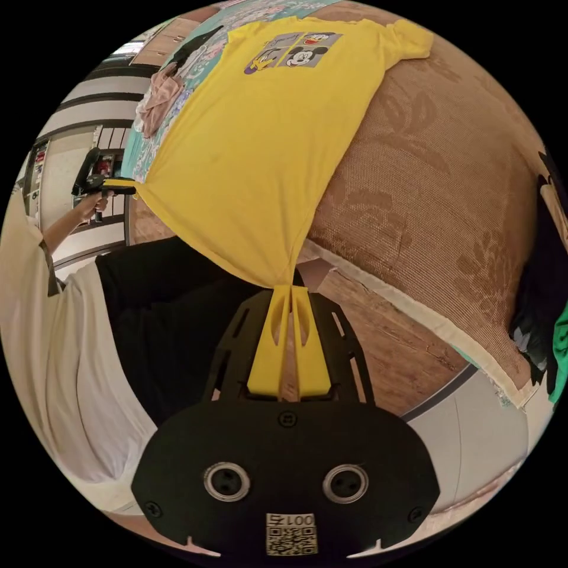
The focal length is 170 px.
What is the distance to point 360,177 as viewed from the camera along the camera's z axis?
192 millimetres

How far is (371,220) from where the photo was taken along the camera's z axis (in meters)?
0.196

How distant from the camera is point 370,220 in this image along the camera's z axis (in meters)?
0.197

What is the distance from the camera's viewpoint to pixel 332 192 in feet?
0.693

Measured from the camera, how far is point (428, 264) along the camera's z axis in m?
0.173

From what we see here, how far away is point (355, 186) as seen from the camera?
0.198 m

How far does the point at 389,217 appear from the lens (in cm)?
18.9
